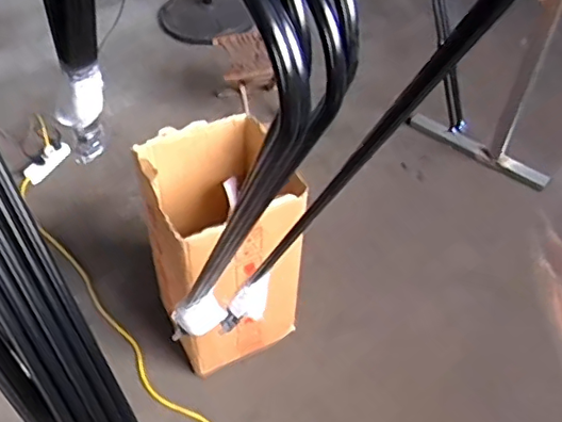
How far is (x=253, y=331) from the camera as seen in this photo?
1.499 metres

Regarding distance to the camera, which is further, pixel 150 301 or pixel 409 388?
pixel 150 301

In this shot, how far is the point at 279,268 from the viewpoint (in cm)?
148.5

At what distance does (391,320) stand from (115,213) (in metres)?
0.875

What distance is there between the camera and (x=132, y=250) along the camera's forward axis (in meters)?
1.779

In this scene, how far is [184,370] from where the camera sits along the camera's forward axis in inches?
59.91

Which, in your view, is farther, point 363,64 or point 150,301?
point 363,64

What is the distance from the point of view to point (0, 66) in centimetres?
256.9

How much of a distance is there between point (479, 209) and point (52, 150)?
4.826 feet

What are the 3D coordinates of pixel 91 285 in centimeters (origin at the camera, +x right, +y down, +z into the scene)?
(-55.7, 21.7, 175.6)

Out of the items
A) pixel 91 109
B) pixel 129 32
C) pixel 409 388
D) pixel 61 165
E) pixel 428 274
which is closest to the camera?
pixel 91 109

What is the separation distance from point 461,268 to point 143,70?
1.420m

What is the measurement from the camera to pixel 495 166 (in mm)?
2045

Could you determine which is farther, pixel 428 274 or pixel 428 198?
pixel 428 198

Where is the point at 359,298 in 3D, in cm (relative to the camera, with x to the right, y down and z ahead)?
(22.4, 25.2, 171.8)

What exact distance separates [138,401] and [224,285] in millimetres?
415

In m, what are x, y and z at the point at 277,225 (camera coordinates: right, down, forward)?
(-0.008, 0.029, 1.227)

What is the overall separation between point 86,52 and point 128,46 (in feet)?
4.744

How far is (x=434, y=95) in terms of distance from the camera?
2119 mm

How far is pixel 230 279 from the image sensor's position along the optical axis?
4.236 ft

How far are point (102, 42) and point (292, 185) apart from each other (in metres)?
1.408

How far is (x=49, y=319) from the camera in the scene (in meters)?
0.408

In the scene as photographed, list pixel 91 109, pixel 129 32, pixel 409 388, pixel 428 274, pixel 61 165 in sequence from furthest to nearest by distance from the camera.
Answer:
pixel 129 32, pixel 61 165, pixel 428 274, pixel 409 388, pixel 91 109
